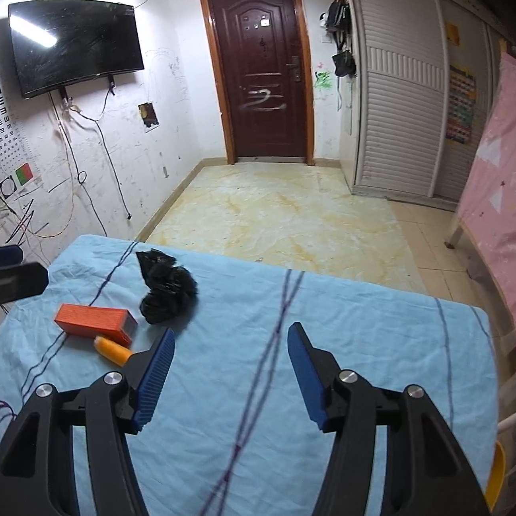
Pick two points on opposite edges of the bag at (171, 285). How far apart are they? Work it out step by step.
Actual size ≈ 4.6 cm
Edges: (147, 287), (197, 284)
Size in pixels = √((197 - 147)² + (287 - 284)²) = 50 px
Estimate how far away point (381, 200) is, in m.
1.67
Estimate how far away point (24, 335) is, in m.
0.22
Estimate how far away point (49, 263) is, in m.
0.87
